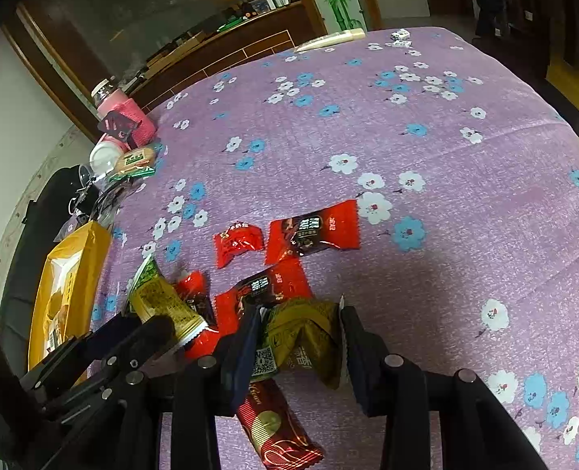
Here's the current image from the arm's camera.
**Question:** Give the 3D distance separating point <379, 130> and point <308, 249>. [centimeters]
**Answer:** 13.0 cm

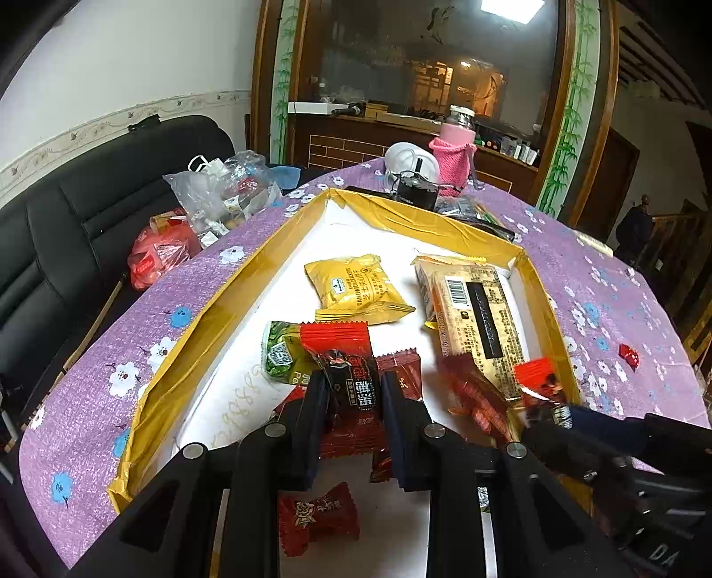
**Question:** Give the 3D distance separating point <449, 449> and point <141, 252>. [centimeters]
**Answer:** 85.4 cm

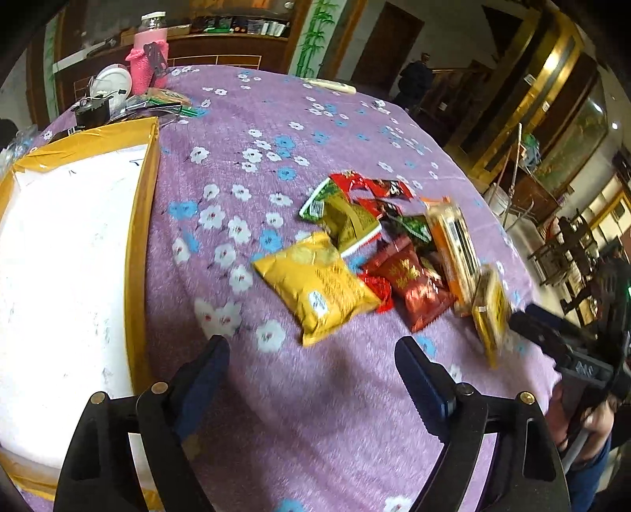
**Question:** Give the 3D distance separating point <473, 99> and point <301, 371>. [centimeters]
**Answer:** 350.8 cm

